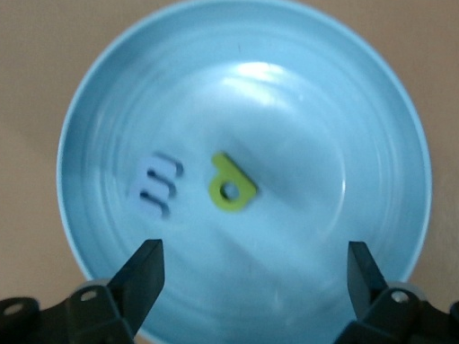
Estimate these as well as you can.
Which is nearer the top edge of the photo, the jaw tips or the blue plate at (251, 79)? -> The blue plate at (251, 79).
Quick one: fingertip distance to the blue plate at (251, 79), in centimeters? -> ~9.8 cm.
